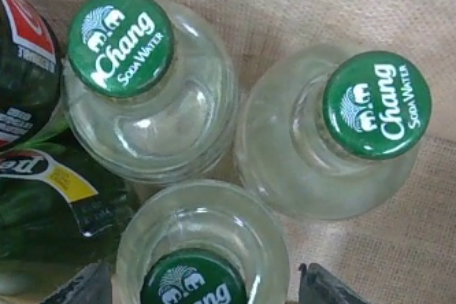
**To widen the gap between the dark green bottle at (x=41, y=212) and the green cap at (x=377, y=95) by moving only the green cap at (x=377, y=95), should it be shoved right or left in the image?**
right

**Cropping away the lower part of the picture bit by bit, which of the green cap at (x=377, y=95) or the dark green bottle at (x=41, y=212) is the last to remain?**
the green cap

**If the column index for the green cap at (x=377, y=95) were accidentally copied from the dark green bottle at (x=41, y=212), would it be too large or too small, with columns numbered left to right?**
too small

